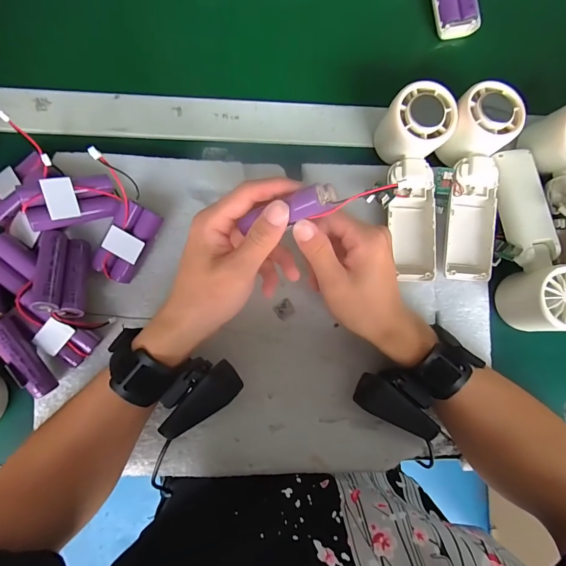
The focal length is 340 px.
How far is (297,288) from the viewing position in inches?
12.39

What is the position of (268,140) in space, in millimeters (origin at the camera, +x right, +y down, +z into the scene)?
(-14, -139, 332)

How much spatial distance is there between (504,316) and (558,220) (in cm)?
9.7

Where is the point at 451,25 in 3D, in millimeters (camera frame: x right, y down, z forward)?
(168, -256, 338)

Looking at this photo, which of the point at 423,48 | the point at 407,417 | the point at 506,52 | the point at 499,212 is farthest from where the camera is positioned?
the point at 506,52

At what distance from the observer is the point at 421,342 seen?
262 mm

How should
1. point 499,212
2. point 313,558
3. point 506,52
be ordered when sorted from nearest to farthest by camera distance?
point 313,558
point 499,212
point 506,52

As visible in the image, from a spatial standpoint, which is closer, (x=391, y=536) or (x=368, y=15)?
(x=391, y=536)

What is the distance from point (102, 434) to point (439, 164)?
0.371m

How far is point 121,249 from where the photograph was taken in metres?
0.281

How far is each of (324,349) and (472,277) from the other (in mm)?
151

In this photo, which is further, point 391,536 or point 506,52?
point 506,52

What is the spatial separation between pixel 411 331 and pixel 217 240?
160 mm

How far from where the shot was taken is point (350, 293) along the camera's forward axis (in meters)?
0.249

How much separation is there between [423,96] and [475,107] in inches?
1.75

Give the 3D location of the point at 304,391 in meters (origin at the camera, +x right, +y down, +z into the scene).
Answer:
(0.020, 0.098, 0.308)

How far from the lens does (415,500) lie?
0.335 m

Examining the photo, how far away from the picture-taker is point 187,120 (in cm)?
32.5

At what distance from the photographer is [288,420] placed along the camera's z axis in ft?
0.995

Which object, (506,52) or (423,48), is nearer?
(423,48)

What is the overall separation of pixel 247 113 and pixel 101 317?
0.232 meters

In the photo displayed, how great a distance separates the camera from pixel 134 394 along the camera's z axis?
23.4cm

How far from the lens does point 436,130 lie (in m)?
0.286
